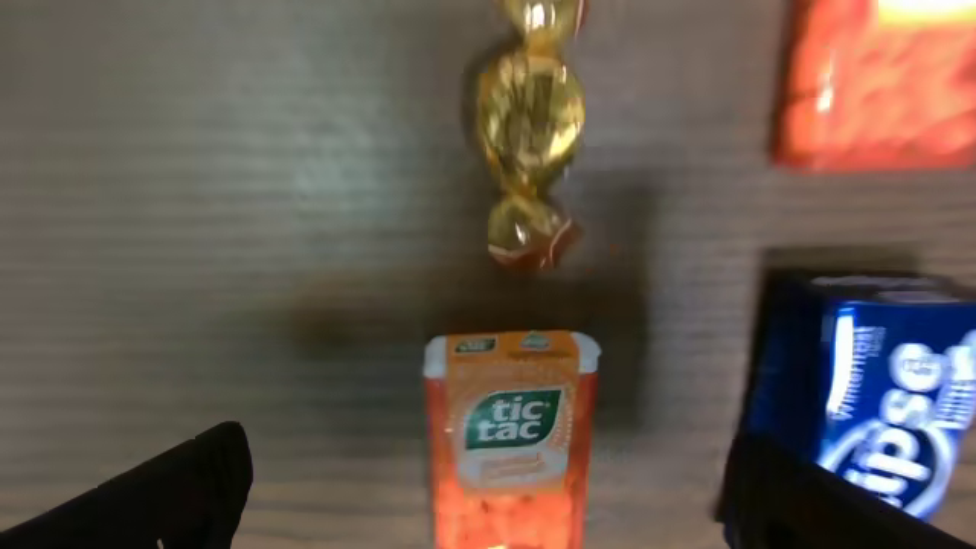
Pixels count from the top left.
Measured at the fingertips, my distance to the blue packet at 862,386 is 8.0 cm.
